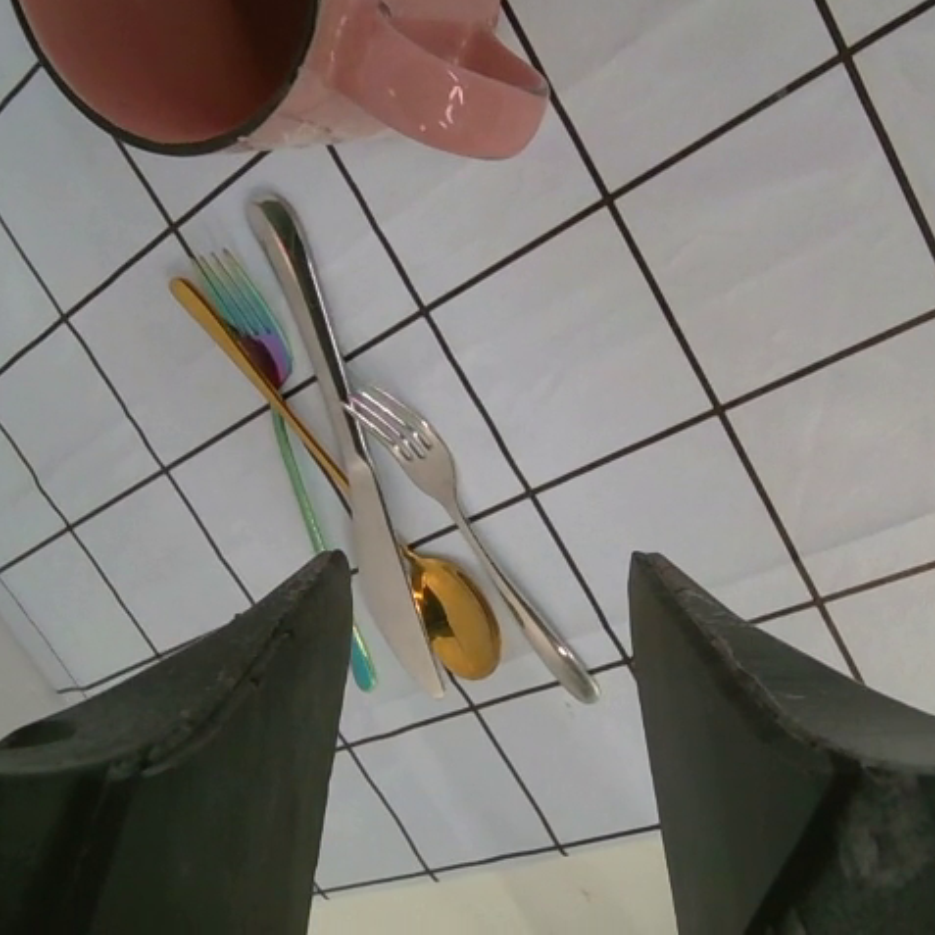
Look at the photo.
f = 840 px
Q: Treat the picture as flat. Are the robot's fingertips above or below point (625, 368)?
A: below
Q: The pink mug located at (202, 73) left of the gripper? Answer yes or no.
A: yes
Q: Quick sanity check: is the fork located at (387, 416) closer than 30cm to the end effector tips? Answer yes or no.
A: yes
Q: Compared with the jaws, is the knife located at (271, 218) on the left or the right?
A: left
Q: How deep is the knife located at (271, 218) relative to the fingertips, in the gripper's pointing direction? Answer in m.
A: around 0.202m
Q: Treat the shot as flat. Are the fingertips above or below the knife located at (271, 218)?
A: below
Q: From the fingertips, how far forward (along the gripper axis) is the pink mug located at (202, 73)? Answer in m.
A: around 0.157m
